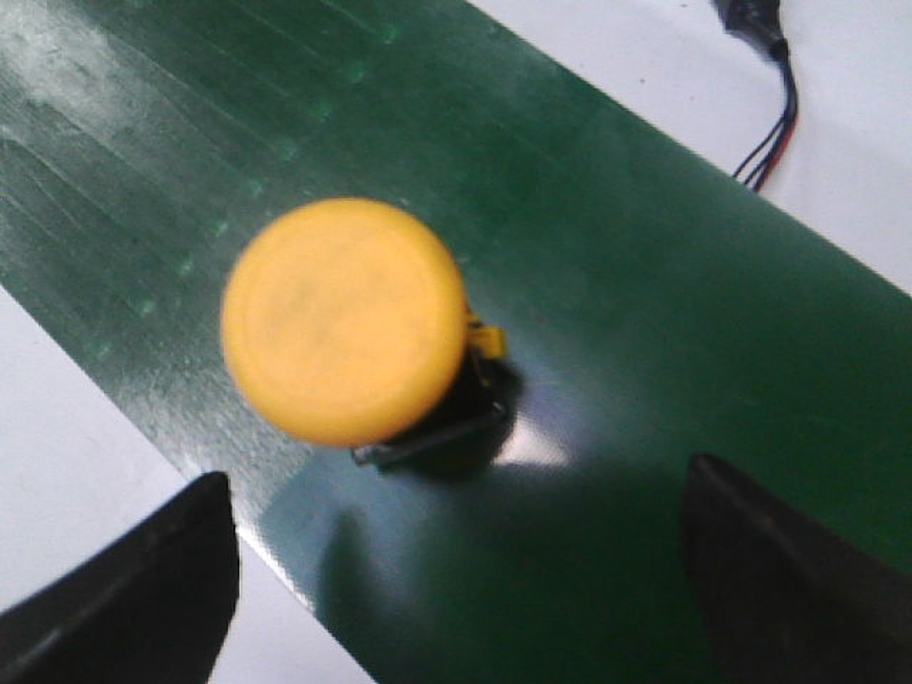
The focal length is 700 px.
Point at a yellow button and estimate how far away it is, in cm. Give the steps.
Pixel: (344, 307)
Endpoints: (344, 198), (344, 445)
Span in pixels = 445 - 198 = 247 px
Real span ≈ 3.1 cm
Distance from the camera = focal length × real span / span in pixels = 700 × 3.1 / 247 = 8.8 cm
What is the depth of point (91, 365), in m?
0.19
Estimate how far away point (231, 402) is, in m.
0.18
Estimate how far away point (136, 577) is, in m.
0.08
